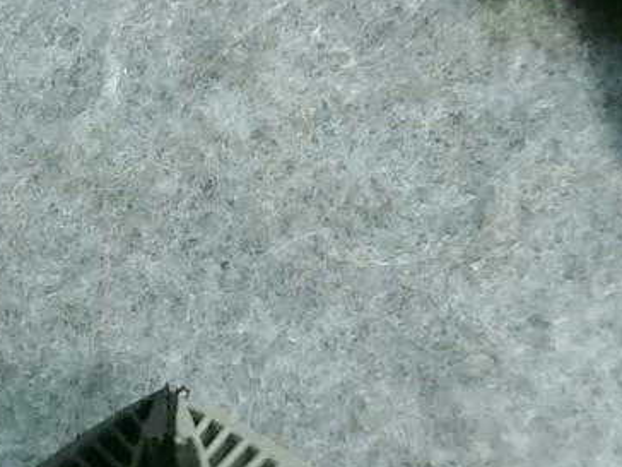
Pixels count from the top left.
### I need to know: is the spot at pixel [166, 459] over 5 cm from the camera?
yes

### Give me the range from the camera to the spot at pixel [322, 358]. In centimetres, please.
~14.0 cm

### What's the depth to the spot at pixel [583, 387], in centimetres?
~14.0 cm

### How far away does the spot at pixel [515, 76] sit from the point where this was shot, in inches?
~5.9 in

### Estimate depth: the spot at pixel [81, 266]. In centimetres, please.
~14.2 cm

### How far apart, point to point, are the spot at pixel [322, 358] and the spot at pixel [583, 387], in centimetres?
~4.6 cm

